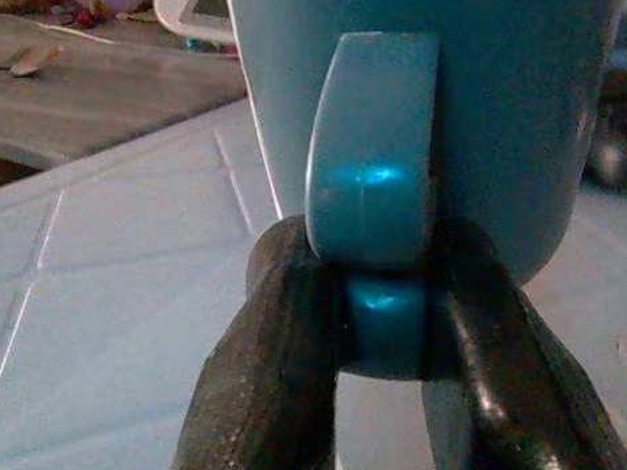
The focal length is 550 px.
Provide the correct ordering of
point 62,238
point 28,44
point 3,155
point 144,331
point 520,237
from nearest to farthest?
point 520,237 < point 144,331 < point 62,238 < point 3,155 < point 28,44

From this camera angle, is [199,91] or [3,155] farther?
[199,91]

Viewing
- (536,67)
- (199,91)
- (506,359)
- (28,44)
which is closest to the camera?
(506,359)

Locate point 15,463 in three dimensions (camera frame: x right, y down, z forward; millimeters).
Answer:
(-94, 72, 176)

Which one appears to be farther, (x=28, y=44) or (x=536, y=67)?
(x=28, y=44)

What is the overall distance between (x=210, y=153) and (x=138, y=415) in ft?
0.930

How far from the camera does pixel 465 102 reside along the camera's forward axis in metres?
0.091

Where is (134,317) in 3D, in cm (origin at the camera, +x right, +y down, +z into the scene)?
(-8.0, 3.6, 24.6)

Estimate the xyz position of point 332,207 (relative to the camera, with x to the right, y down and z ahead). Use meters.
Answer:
(0.002, -0.004, 0.071)

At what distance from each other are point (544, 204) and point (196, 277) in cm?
19.7

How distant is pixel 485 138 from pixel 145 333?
7.22 inches

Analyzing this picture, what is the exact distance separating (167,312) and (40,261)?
84 mm

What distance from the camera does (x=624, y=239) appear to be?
345 millimetres

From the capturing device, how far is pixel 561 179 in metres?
0.117

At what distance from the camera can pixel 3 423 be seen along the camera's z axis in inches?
7.48

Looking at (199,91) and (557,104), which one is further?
(199,91)

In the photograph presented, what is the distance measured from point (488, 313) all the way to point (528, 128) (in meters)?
0.047

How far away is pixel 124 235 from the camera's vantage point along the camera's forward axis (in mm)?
314

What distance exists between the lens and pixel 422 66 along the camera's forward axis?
8.1 cm

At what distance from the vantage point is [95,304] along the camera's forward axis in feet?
0.831

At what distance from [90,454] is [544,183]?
0.161 meters

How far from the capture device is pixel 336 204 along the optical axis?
0.070m

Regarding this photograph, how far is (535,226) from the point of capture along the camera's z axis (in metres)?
0.120
